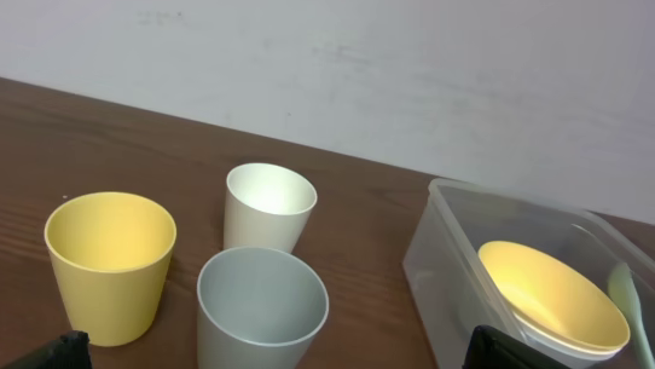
Sliding the camera sideways to get the container at pixel (474, 215) out of the shot quickest, which way should it move, right or left? Left
Suppose the arm on whichever side of the frame is closer handles the yellow bowl at pixel (556, 300). Is that the right-side arm? Yes
